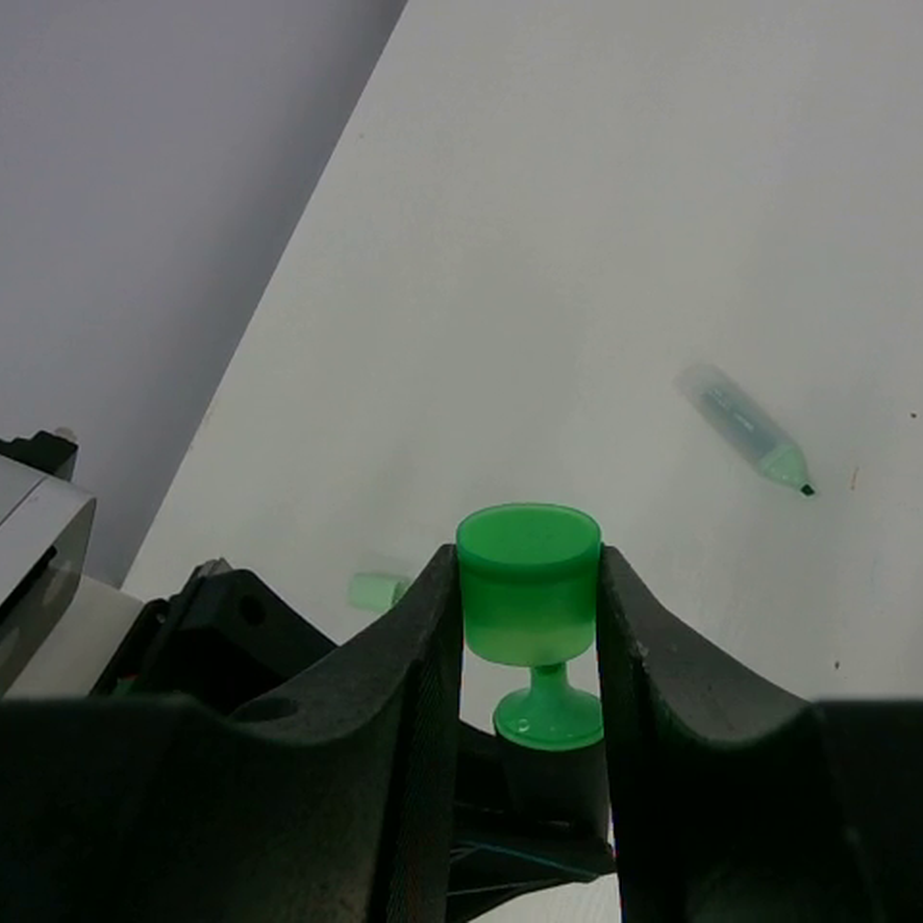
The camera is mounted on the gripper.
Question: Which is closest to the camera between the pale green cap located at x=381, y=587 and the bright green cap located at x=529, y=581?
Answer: bright green cap

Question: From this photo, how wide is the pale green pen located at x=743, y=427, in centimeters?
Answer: 2.8

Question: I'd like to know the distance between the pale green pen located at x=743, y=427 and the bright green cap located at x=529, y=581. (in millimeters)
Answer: 316

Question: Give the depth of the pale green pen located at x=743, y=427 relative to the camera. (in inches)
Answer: 16.7

